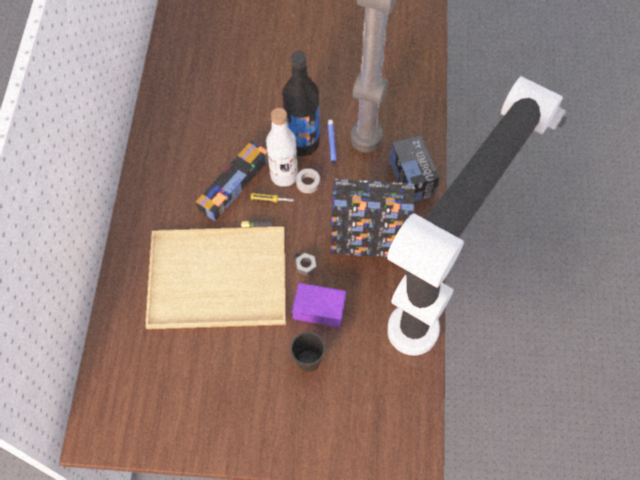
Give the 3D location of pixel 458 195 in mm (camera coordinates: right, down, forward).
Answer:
(213, -68, 1241)

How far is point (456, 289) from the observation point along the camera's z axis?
2372mm

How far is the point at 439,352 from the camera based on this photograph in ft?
5.306

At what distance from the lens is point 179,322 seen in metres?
1.646

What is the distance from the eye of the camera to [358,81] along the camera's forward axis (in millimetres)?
1645

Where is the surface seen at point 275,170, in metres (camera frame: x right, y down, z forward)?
(-0.096, -0.149, 1.736)

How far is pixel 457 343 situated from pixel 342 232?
821mm

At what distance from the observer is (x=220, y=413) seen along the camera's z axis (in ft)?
5.137

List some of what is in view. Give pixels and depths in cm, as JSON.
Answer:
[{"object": "tray", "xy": [216, 278], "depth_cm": 168.8}, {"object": "cup", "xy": [307, 351], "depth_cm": 161.6}]

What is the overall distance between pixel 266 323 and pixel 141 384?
0.273 metres

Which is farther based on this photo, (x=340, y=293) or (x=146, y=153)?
(x=146, y=153)

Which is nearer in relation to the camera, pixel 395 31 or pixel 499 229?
pixel 395 31

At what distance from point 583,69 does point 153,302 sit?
1.767 metres

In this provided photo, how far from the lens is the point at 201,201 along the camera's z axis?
1.728 m

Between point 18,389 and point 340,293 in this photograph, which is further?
point 340,293

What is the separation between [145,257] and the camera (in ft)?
5.623

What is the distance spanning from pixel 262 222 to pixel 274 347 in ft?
0.905

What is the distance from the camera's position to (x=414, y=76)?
1.919 metres
